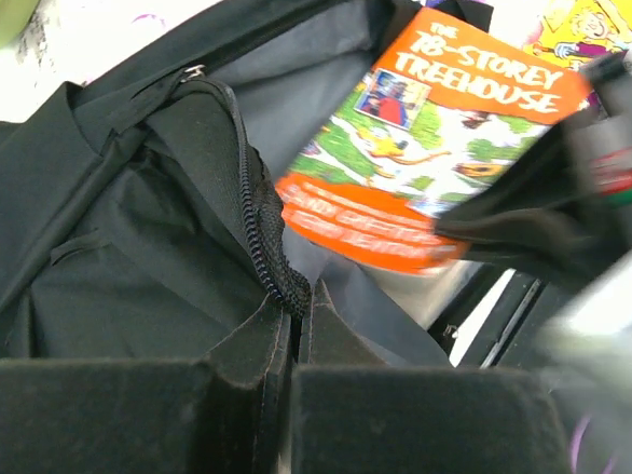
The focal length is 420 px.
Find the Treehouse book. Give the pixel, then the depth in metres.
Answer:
[404, 152], 0.272 metres

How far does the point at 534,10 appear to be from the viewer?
1.099ft

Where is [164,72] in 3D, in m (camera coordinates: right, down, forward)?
(-0.088, -0.095, 0.243)

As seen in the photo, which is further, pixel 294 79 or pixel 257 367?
pixel 294 79

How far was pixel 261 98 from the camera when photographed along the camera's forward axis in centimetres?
28.1

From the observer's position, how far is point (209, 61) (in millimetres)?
251

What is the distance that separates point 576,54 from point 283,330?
37.6cm

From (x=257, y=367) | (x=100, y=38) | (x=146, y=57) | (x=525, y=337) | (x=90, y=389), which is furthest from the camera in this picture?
(x=525, y=337)

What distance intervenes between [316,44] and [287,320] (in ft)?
0.723

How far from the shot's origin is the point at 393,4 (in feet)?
0.898

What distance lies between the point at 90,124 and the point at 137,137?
25 millimetres

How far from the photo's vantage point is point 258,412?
5.2 cm

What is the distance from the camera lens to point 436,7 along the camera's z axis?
0.320 m

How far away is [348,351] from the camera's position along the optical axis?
0.083 m

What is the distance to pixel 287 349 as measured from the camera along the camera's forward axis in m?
0.087

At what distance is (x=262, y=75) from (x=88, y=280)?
0.550 feet

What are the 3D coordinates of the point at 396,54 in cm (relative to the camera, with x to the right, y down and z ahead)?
(5.3, -12.1, 27.7)

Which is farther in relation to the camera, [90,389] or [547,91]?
[547,91]
